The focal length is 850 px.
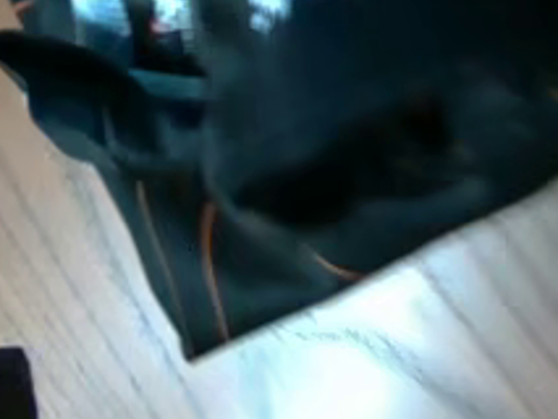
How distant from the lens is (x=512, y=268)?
0.645 ft

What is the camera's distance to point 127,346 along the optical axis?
0.835 ft

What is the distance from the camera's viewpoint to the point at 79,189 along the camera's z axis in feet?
0.82

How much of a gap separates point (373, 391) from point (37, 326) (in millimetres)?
109

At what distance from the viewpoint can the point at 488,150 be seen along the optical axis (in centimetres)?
15.1

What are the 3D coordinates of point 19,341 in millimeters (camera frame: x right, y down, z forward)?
(-79, 40, 274)

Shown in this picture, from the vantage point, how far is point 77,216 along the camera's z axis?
0.833 feet

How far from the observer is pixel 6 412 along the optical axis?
0.09 meters

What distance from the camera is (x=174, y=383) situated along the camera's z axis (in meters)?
0.25

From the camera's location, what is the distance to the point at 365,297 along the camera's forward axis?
0.706 feet

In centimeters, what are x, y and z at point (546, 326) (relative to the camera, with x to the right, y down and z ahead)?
(6.1, 2.6, 19.6)

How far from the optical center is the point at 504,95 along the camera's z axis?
14.2cm

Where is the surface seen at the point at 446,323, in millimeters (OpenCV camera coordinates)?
(41, 27, 207)

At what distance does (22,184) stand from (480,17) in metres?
0.17
